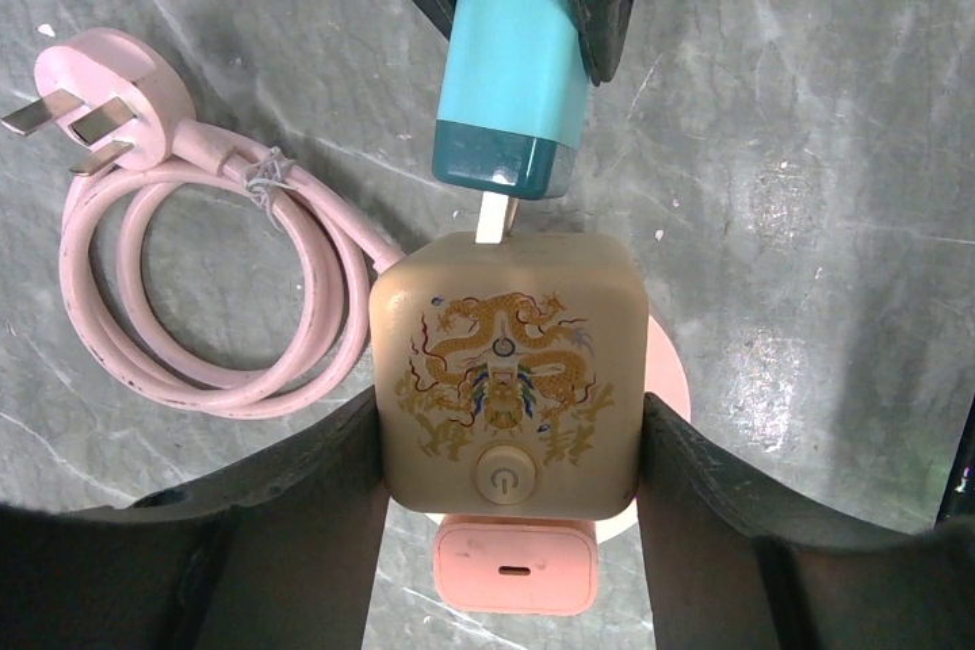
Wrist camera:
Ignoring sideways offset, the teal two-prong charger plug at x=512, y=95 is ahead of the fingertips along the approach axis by 28 mm.
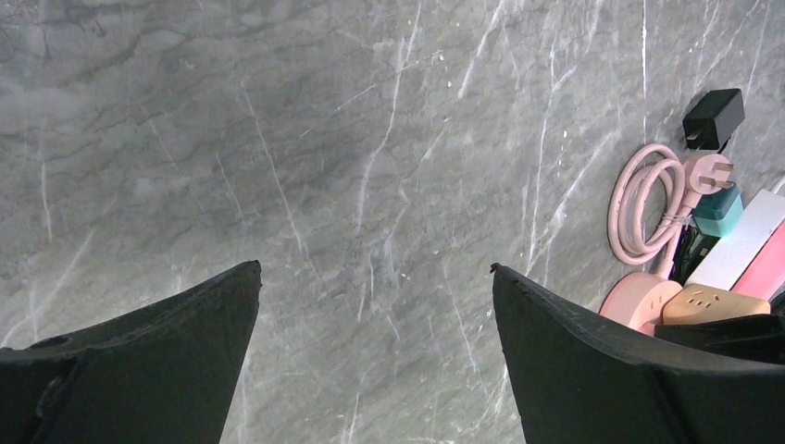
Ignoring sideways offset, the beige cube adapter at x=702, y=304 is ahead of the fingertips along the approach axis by 77 mm.
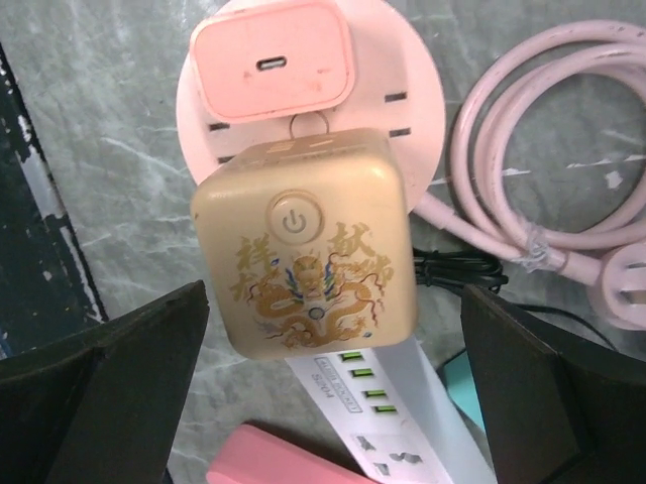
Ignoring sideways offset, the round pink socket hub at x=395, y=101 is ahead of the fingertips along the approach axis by 57 mm.
